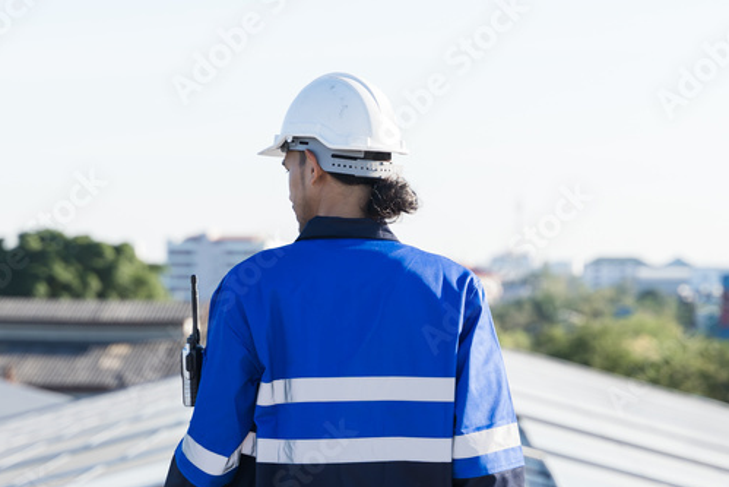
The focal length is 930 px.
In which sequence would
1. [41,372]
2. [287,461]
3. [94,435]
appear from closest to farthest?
1. [287,461]
2. [94,435]
3. [41,372]

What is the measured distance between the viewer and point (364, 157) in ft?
7.11

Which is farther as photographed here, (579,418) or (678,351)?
(678,351)

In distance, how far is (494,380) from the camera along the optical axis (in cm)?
204

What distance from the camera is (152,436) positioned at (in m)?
6.78

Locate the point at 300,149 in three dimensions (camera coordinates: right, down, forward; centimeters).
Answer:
(-15, -21, 218)

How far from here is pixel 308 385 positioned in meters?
1.95

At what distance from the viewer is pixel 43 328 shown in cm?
2681

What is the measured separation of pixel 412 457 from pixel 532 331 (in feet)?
233

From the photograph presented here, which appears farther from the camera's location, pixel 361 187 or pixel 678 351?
pixel 678 351

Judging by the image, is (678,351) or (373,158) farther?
(678,351)

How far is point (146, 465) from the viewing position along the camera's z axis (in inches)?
206

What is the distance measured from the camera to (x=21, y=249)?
139 feet

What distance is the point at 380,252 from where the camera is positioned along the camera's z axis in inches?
81.0

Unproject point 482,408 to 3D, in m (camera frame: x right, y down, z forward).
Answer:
(0.25, 0.36, 1.99)

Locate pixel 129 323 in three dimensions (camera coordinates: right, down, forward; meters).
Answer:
(-6.79, 2.33, 26.68)

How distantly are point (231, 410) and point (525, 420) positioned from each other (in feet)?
18.4

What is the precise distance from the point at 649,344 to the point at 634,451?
3859cm

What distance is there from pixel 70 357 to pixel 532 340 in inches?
1373

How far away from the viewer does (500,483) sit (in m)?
1.96

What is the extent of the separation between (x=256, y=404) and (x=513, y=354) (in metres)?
14.9

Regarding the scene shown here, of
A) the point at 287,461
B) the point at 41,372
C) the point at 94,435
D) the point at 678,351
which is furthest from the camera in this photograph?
the point at 678,351

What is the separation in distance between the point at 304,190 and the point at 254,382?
0.47 metres
